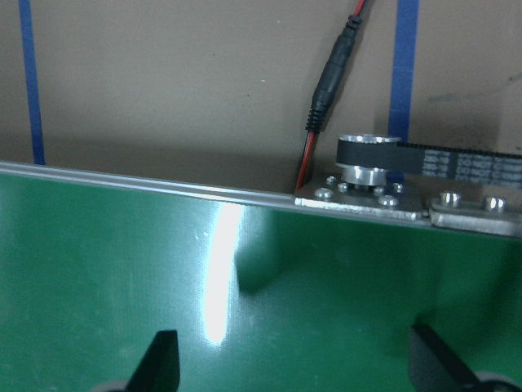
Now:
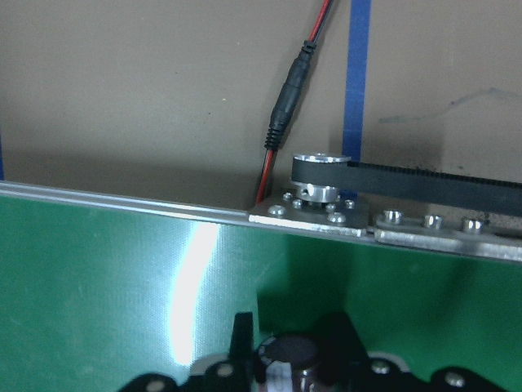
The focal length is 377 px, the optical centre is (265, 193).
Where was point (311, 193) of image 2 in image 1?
[357, 175]
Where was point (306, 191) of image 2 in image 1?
[352, 174]
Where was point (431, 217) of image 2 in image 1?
[492, 200]
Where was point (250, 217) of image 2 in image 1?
[296, 200]
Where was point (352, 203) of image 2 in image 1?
[401, 187]
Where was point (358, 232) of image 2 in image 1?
[413, 215]
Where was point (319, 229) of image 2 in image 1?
[370, 212]
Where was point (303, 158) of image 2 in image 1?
[350, 138]
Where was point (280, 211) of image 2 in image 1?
[326, 194]
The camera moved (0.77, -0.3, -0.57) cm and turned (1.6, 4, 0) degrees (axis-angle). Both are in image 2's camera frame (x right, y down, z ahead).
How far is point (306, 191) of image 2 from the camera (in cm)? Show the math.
Match in image 1: (352, 174)
Lens distortion: small
With the camera's turn undone = (352, 174) rotated by (-1.6, -4, 0) degrees = (325, 185)
Shift in x = 325 - 306 = 19 px
Pixels from centre = 325 - 265 = 60 px
Depth = (focal length * move right - pixels from centre * move ahead) / shift = (377 * 0.77 - 60 * (-0.57)) / 19 = (290.29 - (-34.2)) / 19 = 324.49 / 19 = 17.1 cm
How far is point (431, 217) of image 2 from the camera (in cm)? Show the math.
Match in image 1: (492, 200)
Lens distortion: small
With the camera's turn undone = (492, 200) rotated by (-1.6, -4, 0) degrees = (458, 210)
Shift in x = 458 - 431 = 27 px
Pixels from centre = 458 - 265 = 193 px
Depth = (focal length * move right - pixels from centre * move ahead) / shift = (377 * 0.77 - 193 * (-0.57)) / 27 = (290.29 - (-110.01)) / 27 = 400.3 / 27 = 14.8 cm
